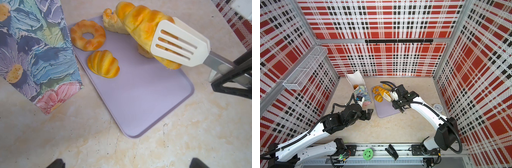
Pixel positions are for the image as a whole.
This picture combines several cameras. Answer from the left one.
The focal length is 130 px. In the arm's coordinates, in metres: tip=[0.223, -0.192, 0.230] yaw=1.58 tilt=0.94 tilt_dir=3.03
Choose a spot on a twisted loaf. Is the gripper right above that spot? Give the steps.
Twisted loaf: at (141, 25)
Where the gripper would land: (109, 164)
Gap right in the image ≈ 0.031 m
Gap up in the image ≈ 0.191 m
Image right, in the arm's axes = (cos(yaw), sin(yaw)) = (cos(1.58), sin(1.58)) = (-0.009, 1.000)
Image up, in the arm's axes = (-sin(yaw), cos(yaw)) = (-1.000, -0.009)
Move = gap right · image right + gap up · image up = 0.031 · (-0.009, 1.000) + 0.191 · (-1.000, -0.009) = (-0.191, 0.029) m
Target = tip + move = (0.223, -0.192) + (-0.191, 0.029) = (0.032, -0.163) m
Length of the move = √((-0.191)² + 0.029²) = 0.193 m
Lined up (within 0.02 m)? 0.193 ≥ 0.02, so no
